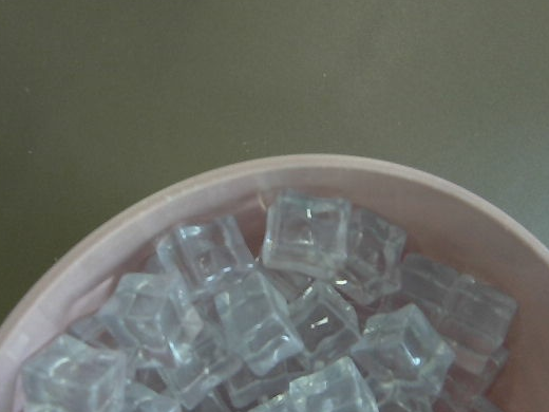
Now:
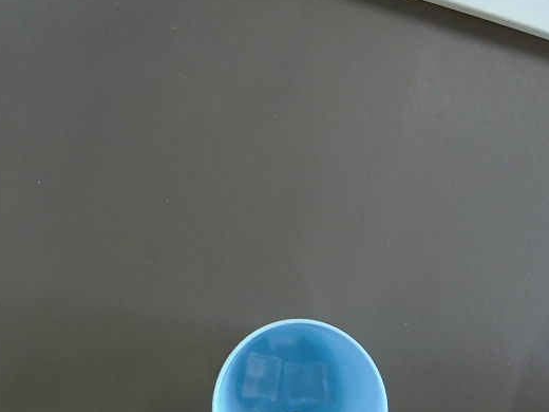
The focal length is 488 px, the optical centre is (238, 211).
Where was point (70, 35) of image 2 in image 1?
out of view
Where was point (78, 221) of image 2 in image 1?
out of view
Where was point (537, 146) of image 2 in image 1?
out of view
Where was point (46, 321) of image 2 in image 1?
out of view
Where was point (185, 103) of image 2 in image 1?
out of view
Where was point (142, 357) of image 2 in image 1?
out of view
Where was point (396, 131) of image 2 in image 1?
out of view
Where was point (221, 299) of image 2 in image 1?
out of view
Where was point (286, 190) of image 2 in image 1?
out of view
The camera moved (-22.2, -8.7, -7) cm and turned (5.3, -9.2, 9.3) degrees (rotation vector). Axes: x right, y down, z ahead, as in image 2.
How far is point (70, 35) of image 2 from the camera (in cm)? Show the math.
Same point in image 1: out of view, so can't triangulate
Depth ~ 33.5 cm
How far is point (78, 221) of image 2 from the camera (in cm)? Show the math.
Same point in image 1: out of view, so can't triangulate
Depth ~ 31.2 cm
